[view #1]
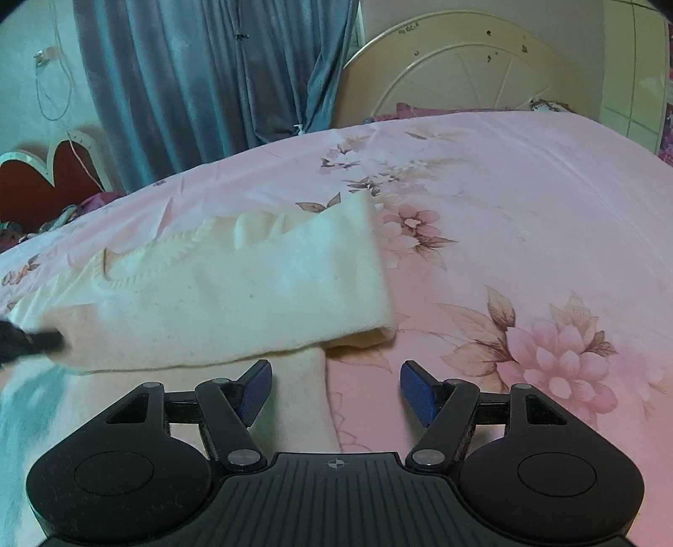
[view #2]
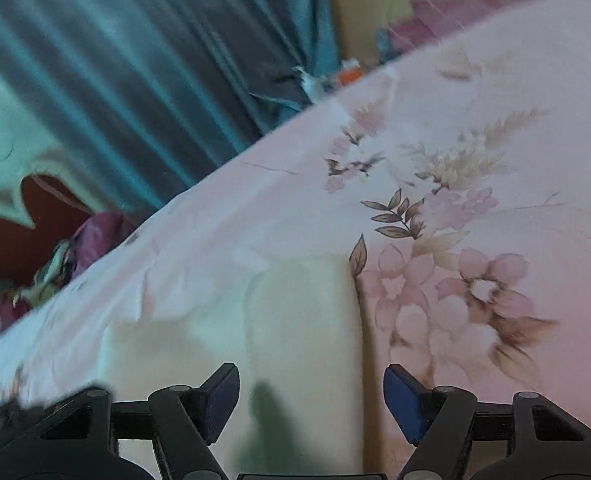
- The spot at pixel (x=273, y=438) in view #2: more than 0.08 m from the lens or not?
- yes
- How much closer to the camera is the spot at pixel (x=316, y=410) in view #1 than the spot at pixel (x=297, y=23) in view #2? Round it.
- 1.06 m
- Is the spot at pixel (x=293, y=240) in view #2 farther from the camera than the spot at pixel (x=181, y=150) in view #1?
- no
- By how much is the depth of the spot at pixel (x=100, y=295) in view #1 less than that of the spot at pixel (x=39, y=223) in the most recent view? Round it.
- 1.30 m
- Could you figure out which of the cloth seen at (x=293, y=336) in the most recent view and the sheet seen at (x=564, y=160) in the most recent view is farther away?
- the sheet
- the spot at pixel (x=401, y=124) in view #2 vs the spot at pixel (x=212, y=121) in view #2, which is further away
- the spot at pixel (x=212, y=121) in view #2
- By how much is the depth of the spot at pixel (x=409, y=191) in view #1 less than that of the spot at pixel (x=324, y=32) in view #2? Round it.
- 0.90 m
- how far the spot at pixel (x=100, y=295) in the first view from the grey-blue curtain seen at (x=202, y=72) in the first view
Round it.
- 1.33 m
